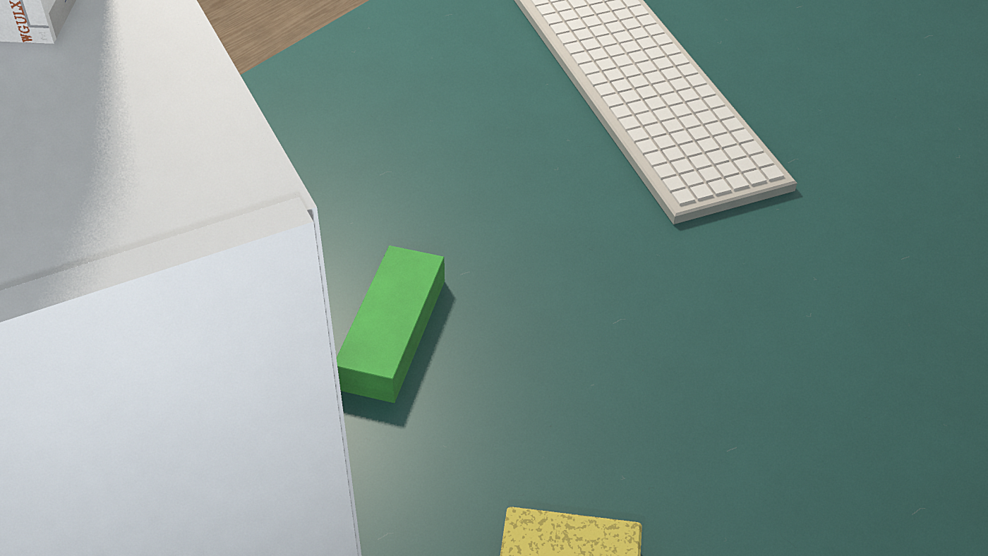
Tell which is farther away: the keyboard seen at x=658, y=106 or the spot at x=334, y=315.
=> The keyboard seen at x=658, y=106.
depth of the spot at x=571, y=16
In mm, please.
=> 1292 mm.
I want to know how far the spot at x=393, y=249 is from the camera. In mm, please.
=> 1022 mm.
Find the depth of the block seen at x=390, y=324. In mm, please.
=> 963 mm.
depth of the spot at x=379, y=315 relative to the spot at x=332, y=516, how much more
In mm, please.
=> 484 mm.
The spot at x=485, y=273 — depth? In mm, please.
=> 1048 mm.
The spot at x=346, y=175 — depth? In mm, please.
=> 1134 mm.
